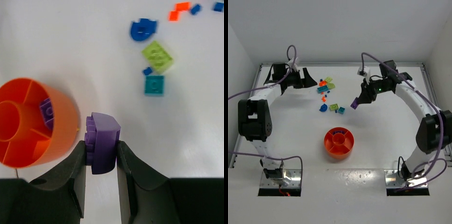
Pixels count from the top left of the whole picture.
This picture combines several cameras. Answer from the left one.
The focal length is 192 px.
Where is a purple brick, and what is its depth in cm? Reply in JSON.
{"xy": [103, 138], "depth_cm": 12.9}
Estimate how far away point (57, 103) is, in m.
0.302
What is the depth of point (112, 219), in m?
0.333
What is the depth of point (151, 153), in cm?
32.3
